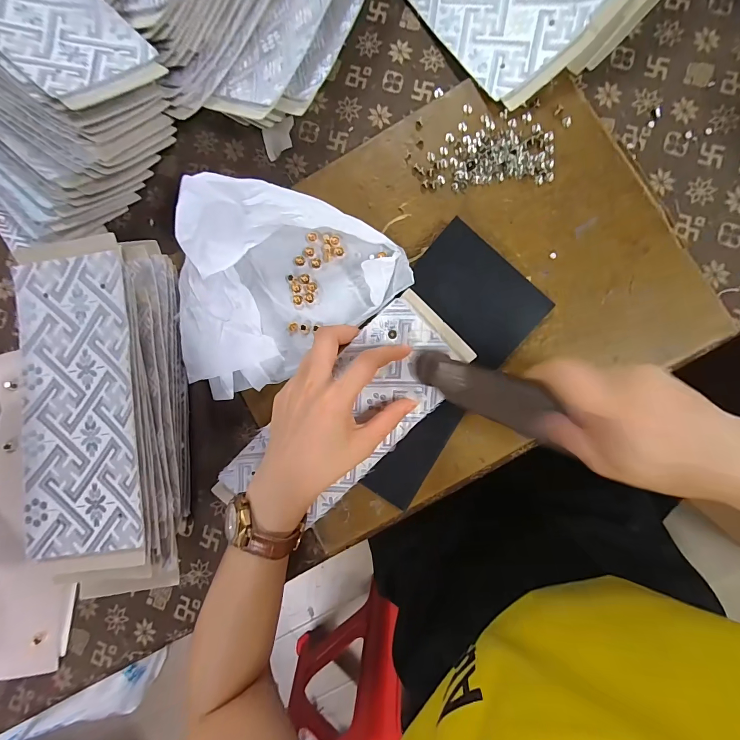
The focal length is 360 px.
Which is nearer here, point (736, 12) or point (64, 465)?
point (64, 465)

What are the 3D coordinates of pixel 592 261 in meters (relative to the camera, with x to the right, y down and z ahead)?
(0.195, -0.095, 0.312)

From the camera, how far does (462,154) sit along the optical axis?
32.7 cm

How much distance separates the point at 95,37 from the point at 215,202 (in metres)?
0.167

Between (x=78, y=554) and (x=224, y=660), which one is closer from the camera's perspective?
(x=78, y=554)

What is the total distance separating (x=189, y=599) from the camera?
33.4cm

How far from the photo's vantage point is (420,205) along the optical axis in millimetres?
330

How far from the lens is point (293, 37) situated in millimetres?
313

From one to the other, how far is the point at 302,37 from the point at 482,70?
0.533ft

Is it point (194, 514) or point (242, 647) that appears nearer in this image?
point (242, 647)

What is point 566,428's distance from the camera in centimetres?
21.8

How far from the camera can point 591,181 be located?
316 millimetres

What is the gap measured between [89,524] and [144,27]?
0.408 metres

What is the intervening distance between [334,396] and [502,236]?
0.212 metres

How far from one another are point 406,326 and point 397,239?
0.087m

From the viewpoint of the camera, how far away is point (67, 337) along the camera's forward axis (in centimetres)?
27.5

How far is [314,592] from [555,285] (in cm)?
110.7

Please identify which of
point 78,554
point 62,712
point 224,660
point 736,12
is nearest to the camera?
point 78,554

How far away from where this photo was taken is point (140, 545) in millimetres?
256

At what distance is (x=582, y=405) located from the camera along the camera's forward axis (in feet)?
0.685

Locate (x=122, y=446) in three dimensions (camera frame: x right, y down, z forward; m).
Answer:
(-0.184, 0.057, 0.264)

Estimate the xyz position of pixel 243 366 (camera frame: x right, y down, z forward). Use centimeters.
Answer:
(-11.5, -0.3, 32.2)

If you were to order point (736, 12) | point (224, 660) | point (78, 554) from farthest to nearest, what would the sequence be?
point (736, 12), point (224, 660), point (78, 554)
